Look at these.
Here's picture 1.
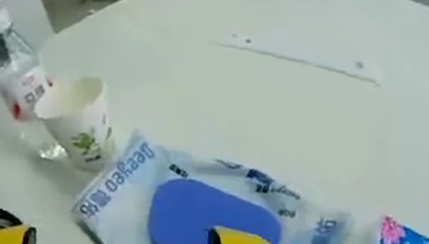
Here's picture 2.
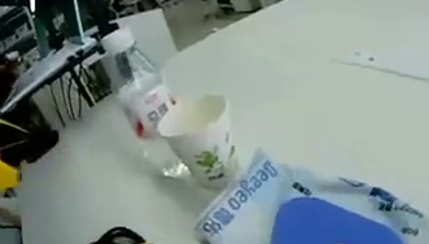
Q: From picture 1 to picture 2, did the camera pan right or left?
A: left
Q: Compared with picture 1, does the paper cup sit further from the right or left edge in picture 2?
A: left
